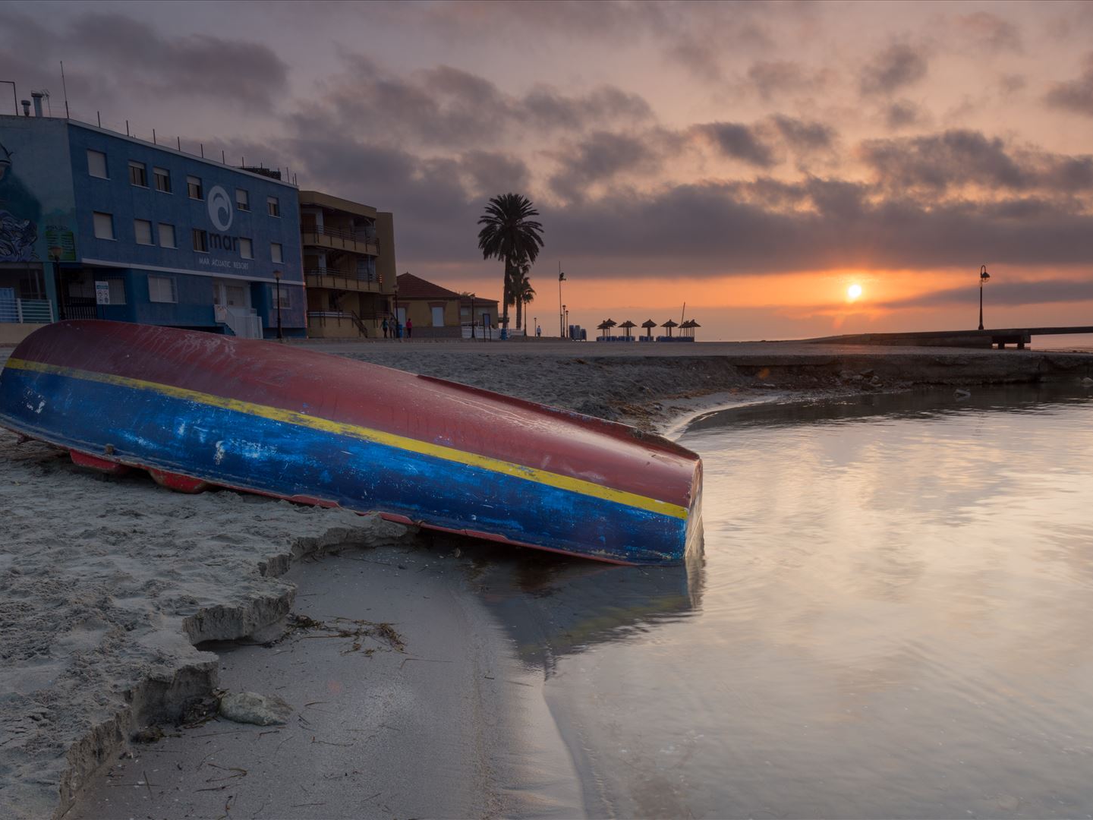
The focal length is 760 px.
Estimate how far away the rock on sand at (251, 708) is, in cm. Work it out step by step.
Opposite edges: (218, 704), (291, 713)
Real span ≈ 26.0 cm
Span in the image = √((291 - 218)² + (713 - 704)²) = 74 px
Depth = focal length × real span / span in the image = 760 × 26.0 / 74 = 267.0 cm
